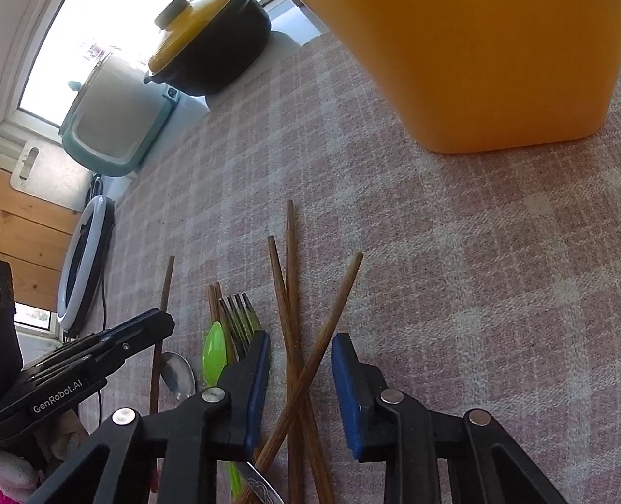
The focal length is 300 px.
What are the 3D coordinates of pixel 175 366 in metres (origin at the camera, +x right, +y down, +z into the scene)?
(-0.103, 0.087, 0.198)

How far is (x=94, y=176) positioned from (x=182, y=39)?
0.493 m

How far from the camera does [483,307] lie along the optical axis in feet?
0.346

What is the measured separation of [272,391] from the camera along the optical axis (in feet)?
0.491

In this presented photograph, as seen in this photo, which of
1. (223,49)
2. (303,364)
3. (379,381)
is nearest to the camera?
(379,381)

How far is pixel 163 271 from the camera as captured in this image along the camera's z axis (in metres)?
0.250

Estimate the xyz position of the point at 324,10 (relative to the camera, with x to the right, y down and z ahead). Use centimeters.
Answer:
(0.5, -7.5, 7.0)

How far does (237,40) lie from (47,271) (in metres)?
0.578

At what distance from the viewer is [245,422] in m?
0.070

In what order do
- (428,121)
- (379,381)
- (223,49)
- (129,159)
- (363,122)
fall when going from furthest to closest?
(129,159), (223,49), (363,122), (428,121), (379,381)

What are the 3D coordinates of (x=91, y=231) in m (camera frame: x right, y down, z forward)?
(-0.331, -0.034, 0.360)

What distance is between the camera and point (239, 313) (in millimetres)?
172

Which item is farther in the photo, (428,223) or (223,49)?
(223,49)

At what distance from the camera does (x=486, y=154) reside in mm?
121

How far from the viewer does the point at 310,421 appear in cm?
12.9

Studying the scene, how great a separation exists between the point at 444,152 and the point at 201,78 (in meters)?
0.285

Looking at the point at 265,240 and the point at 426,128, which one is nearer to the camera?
the point at 426,128

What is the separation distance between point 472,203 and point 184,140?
0.313 meters

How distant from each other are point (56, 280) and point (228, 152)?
53.3 centimetres

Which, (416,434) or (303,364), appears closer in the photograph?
(416,434)

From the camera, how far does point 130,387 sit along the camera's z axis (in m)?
0.239

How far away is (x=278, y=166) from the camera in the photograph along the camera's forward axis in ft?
0.654

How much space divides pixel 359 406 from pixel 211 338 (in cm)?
10.7
